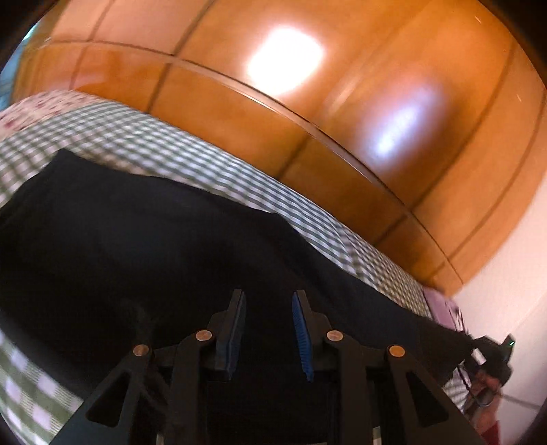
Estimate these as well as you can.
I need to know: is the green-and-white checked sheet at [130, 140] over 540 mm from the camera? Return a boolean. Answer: False
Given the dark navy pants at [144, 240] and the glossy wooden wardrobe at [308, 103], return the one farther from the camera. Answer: The glossy wooden wardrobe.
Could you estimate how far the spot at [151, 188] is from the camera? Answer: 211 mm.
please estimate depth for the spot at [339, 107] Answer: 398 mm.
